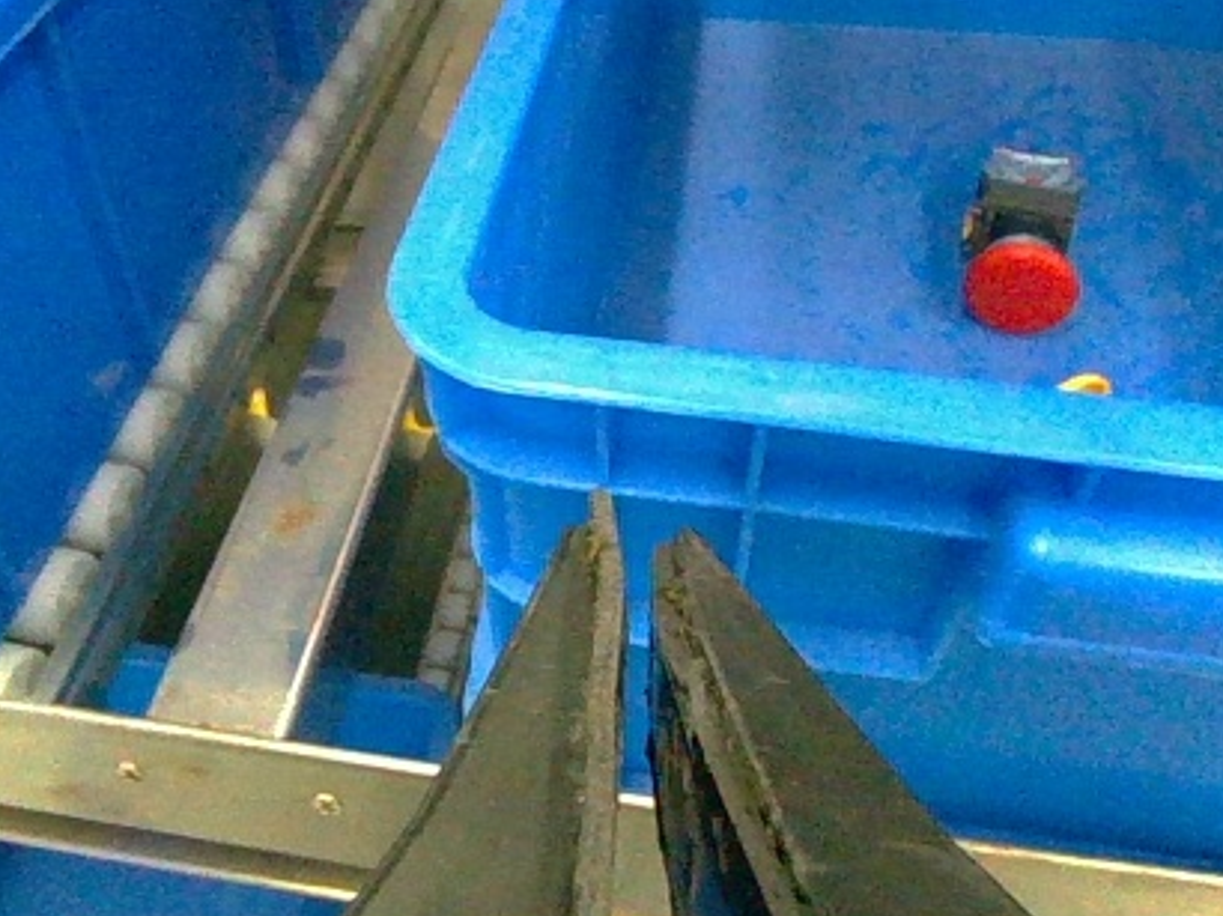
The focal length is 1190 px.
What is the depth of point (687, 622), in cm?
8.4
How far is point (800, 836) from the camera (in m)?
0.065
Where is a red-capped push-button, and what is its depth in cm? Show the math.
Pixel: (1024, 249)
Endpoints: (1021, 237), (1021, 335)
Span in the image = 335 - 237 = 98 px
Actual span ≈ 3.7 cm
Distance = focal length × actual span / span in the image = 1190 × 3.7 / 98 = 44.9 cm
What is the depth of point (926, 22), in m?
0.614
